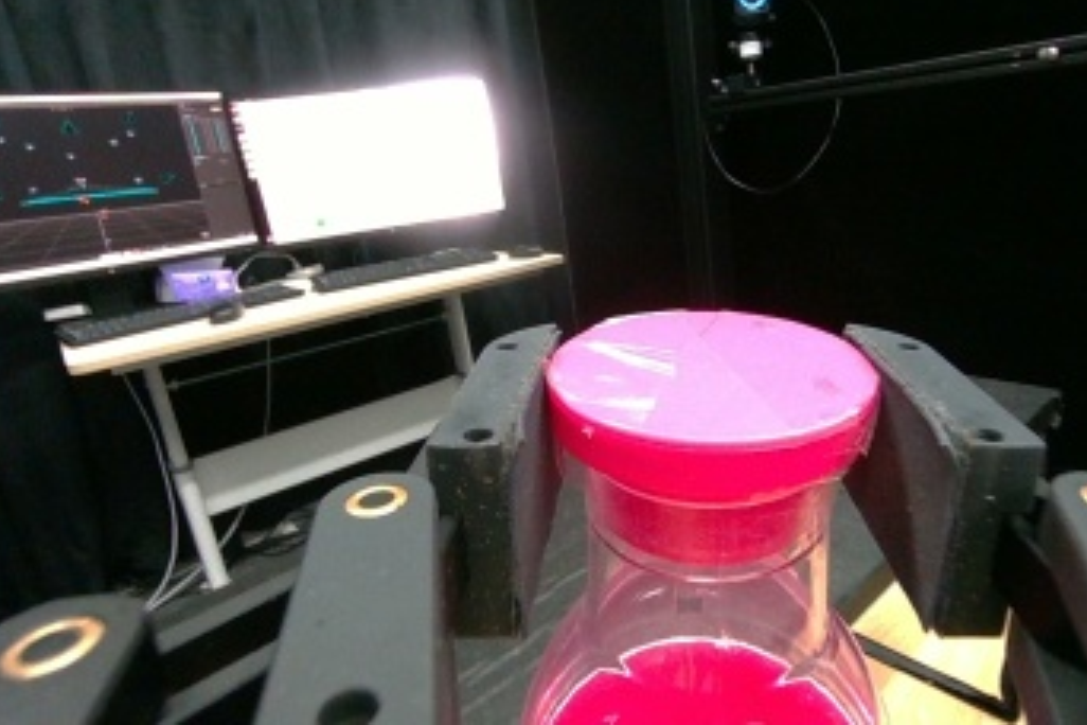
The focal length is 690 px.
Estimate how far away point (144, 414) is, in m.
1.697
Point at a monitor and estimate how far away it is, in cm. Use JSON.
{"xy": [100, 176], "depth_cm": 142.0}
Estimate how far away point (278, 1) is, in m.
1.776
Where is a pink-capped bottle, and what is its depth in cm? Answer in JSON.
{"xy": [713, 402], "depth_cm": 8.0}
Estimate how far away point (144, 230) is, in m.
1.486
